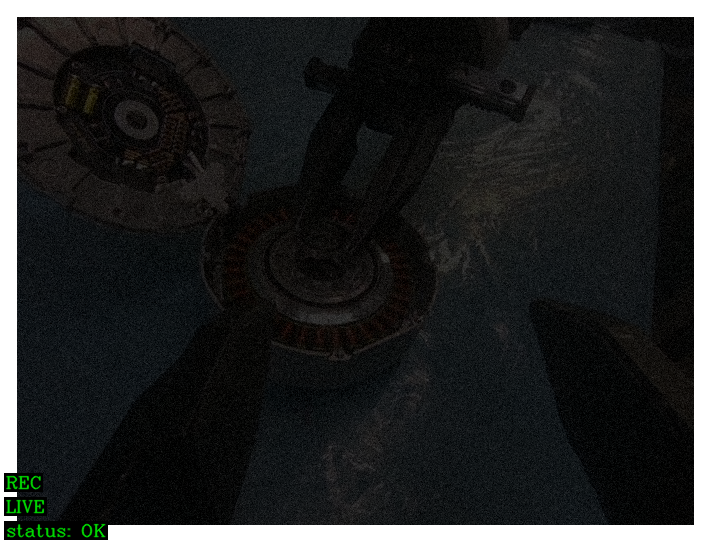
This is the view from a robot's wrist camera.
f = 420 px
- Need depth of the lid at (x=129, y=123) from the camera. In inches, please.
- ~6.0 inches
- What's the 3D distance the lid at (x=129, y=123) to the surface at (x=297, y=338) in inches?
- ~4.0 inches
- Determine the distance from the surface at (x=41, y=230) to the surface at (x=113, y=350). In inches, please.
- ~3.0 inches
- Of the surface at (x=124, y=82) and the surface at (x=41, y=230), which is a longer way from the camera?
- the surface at (x=41, y=230)
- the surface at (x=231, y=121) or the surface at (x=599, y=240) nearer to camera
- the surface at (x=231, y=121)
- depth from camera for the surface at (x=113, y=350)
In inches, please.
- ~6.3 inches
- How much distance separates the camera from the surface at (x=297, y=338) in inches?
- ~5.6 inches
